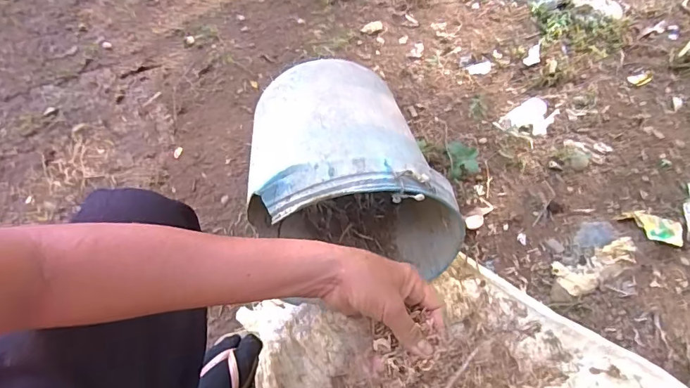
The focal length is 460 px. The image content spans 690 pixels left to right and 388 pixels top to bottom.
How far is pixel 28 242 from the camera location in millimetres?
298

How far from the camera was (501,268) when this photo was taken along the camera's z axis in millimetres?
760

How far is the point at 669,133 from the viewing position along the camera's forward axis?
849mm

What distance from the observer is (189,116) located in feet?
3.611

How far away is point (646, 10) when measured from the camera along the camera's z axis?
1020mm

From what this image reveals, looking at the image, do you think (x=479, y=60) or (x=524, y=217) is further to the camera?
(x=479, y=60)

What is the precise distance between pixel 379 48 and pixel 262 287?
90.1 centimetres

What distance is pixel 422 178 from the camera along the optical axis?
568 mm

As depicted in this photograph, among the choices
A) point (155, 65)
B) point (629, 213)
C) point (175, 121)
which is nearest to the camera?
point (629, 213)

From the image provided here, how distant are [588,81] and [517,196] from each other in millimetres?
324

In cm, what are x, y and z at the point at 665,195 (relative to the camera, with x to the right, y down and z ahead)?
(55.2, 0.2, 78.4)

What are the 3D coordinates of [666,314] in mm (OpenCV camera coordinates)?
(470, 177, 666)

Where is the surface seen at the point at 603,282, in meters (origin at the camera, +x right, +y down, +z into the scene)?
(0.402, 0.137, 0.708)

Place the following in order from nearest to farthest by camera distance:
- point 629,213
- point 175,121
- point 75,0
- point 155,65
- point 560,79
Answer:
1. point 629,213
2. point 560,79
3. point 175,121
4. point 155,65
5. point 75,0

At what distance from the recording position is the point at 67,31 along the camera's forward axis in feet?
4.544

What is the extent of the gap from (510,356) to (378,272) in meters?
0.412

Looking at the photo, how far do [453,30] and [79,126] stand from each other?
38.11 inches

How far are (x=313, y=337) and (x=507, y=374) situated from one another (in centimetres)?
30.1

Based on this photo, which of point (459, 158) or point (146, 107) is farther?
point (146, 107)

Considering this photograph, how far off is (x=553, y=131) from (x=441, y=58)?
322mm

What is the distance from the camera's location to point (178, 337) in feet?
1.360

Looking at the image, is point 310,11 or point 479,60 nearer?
point 479,60

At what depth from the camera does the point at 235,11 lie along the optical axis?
1.344m
